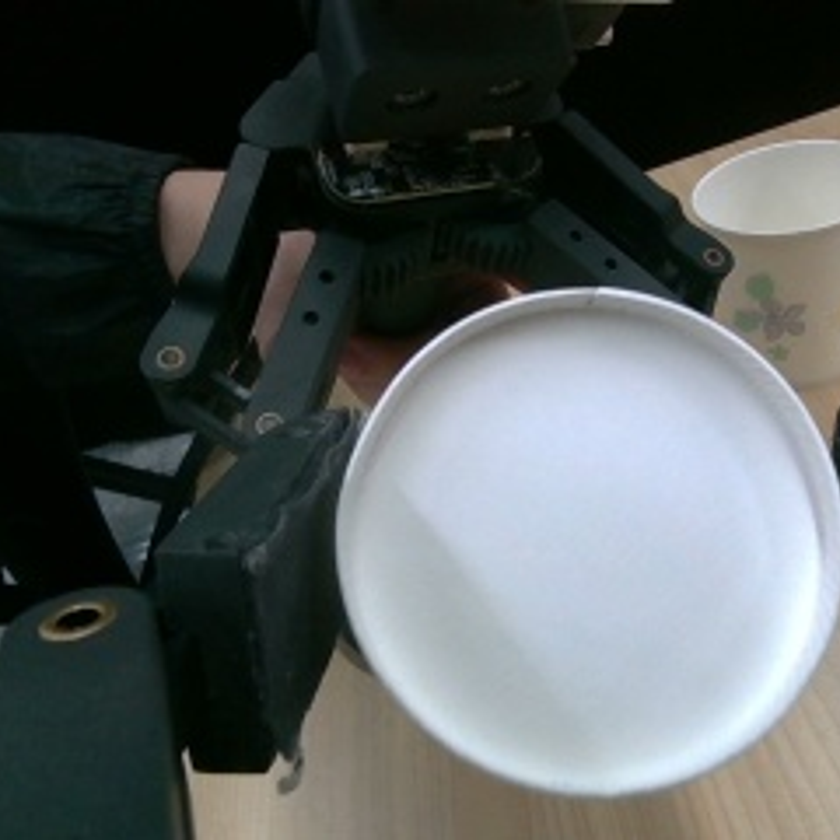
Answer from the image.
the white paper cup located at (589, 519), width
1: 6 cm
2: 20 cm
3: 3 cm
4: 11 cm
1
